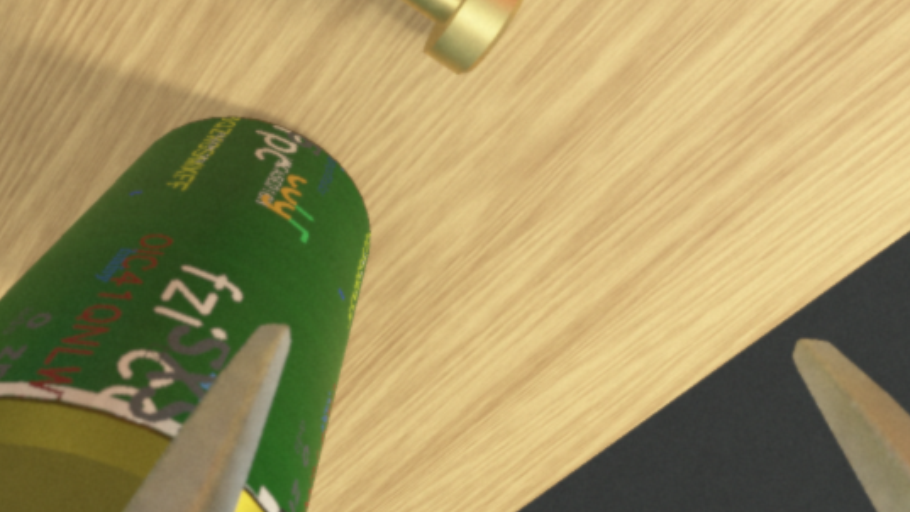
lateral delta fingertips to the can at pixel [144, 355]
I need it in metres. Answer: It's 0.065 m left.
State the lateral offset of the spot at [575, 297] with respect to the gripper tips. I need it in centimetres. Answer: About 2.3 cm right.
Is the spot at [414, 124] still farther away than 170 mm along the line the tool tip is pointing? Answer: no
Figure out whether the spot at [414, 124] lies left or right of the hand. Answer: I'd say left.
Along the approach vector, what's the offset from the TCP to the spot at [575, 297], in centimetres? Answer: About 9.1 cm, forward only.
